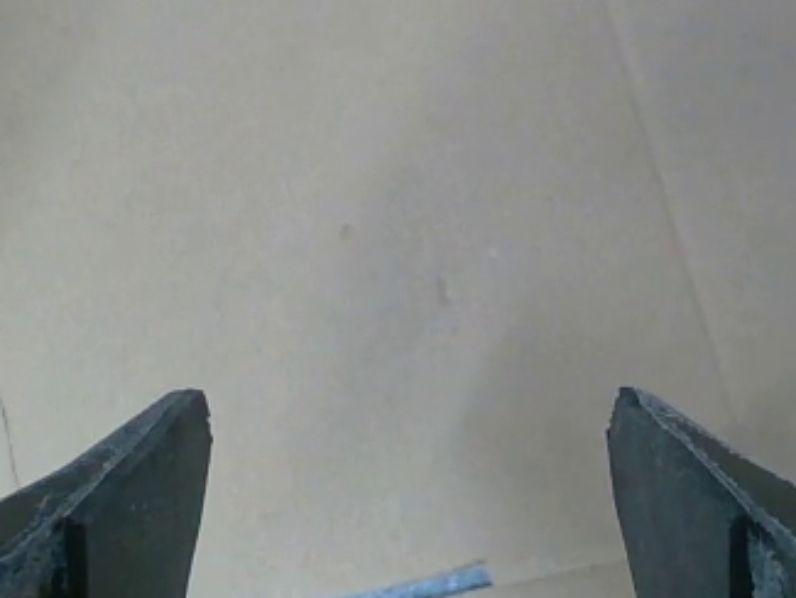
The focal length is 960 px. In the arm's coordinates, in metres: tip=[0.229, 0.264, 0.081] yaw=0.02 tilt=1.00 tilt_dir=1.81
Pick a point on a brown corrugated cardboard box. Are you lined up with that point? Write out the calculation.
Brown corrugated cardboard box: pixel (405, 82)
Where the gripper would land if lowered vertically: (504, 403)
Error right in the image ≈ -0.023 m
Error up in the image ≈ 0.074 m
Image right, in the arm's axes = (cos(yaw), sin(yaw)) = (cos(0.02), sin(0.02)) = (1.000, 0.020)
Image up, in the arm's axes = (-sin(yaw), cos(yaw)) = (-0.020, 1.000)
Move = error right × image right + error up × image up = -0.023 × (1.000, 0.020) + 0.074 × (-0.020, 1.000) = (-0.024, 0.074) m
New position = tip + move = (0.229, 0.264) + (-0.024, 0.074) = (0.205, 0.338) m
Distance to move = √((-0.024)² + 0.074²) = 0.078 m
Lined up (within 0.02 m)? 0.078 ≥ 0.02, so no
